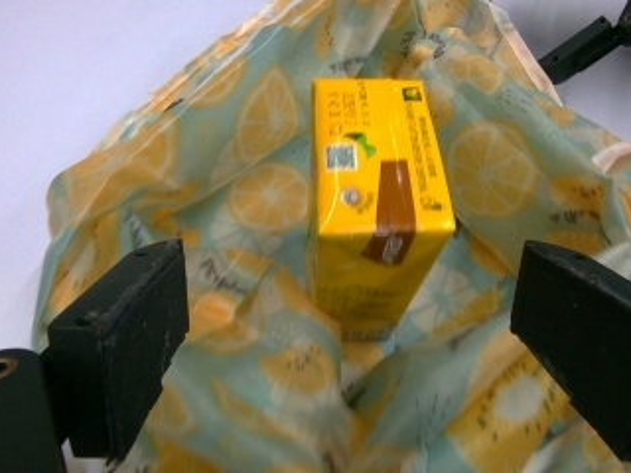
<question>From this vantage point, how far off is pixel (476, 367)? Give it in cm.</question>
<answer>~13.1 cm.</answer>
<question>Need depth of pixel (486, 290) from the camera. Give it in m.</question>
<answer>~0.225 m.</answer>
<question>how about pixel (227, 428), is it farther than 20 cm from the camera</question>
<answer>No.</answer>
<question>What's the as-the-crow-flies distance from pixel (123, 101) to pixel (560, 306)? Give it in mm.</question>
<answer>~291 mm.</answer>
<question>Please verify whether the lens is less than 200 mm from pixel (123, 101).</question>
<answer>No.</answer>
